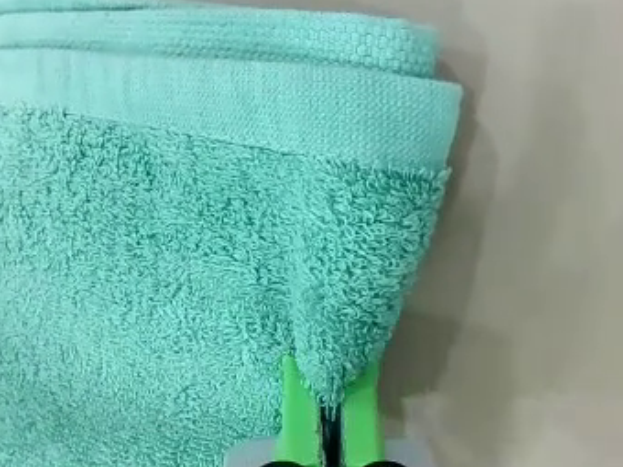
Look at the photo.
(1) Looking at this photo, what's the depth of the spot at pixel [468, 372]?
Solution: 15.8 cm
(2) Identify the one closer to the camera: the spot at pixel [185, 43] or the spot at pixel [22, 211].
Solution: the spot at pixel [185, 43]
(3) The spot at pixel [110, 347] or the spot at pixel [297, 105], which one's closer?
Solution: the spot at pixel [297, 105]
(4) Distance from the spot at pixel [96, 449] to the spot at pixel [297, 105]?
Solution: 11.3 cm
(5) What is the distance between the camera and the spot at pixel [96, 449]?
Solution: 17.6 cm
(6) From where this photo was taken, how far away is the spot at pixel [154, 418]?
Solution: 17.1 cm
